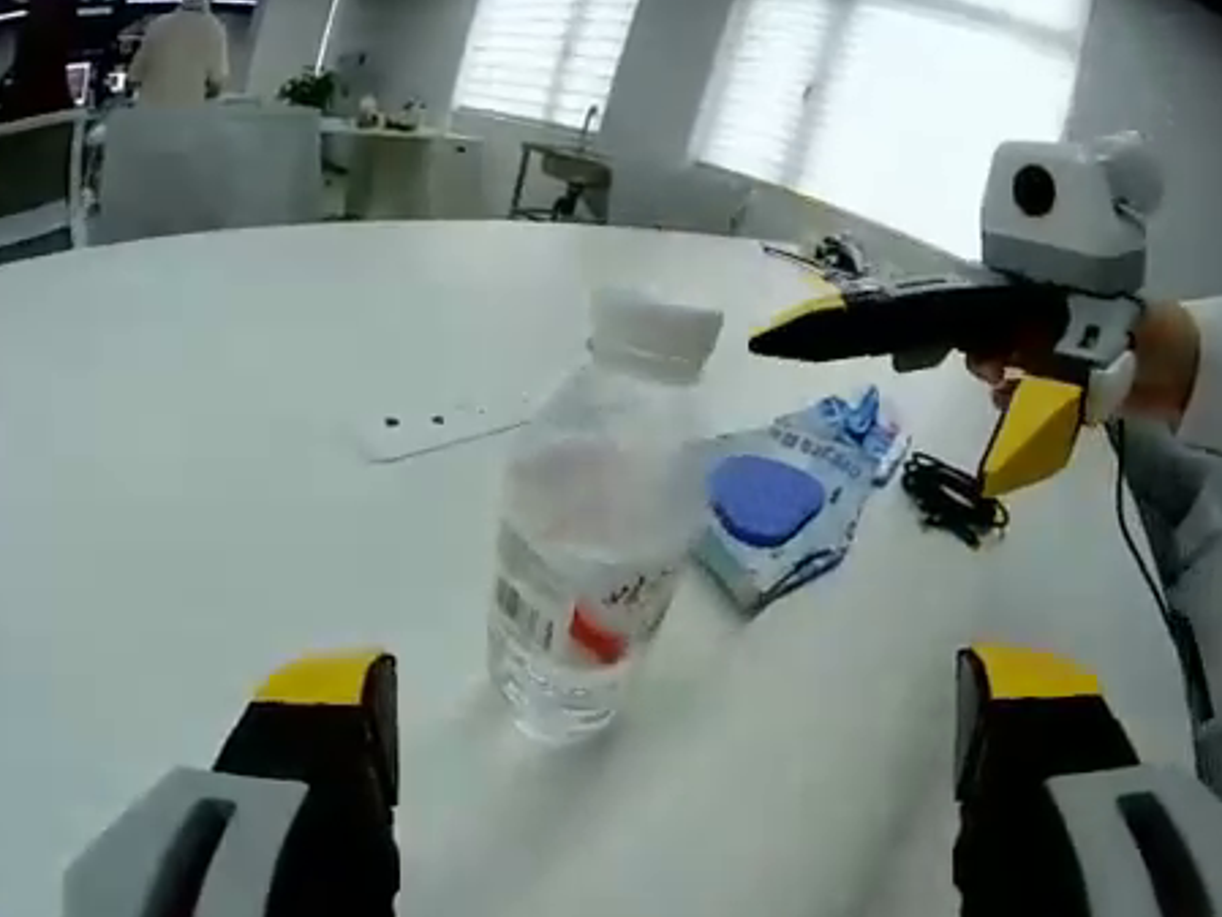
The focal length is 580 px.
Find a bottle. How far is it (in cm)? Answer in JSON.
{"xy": [602, 480], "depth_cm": 14.4}
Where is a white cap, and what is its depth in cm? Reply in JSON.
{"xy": [665, 338], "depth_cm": 13.8}
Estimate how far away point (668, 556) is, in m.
0.159
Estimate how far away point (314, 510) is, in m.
0.263
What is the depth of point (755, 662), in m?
0.269
